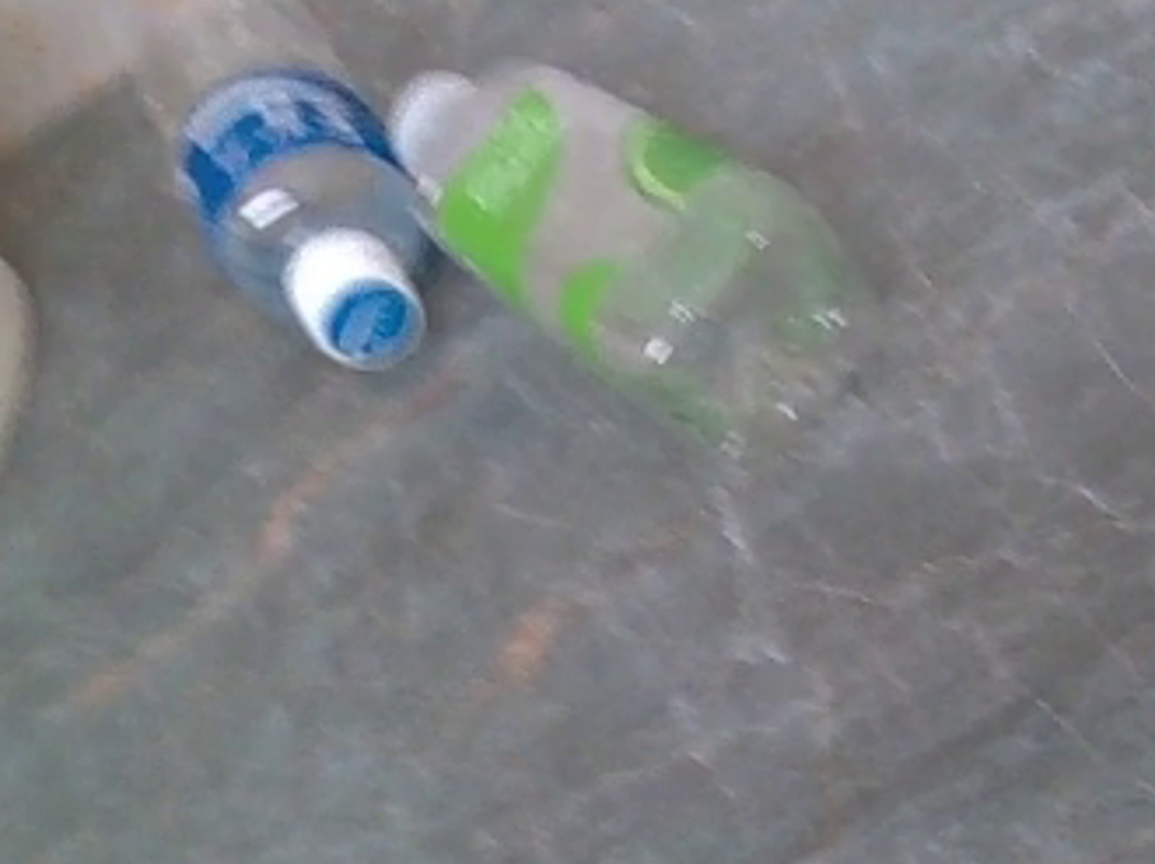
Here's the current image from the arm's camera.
(1) Please compare the green label seen at 502,183 and the blue label seen at 253,120 and say which is nearer to the camera.
Solution: green label
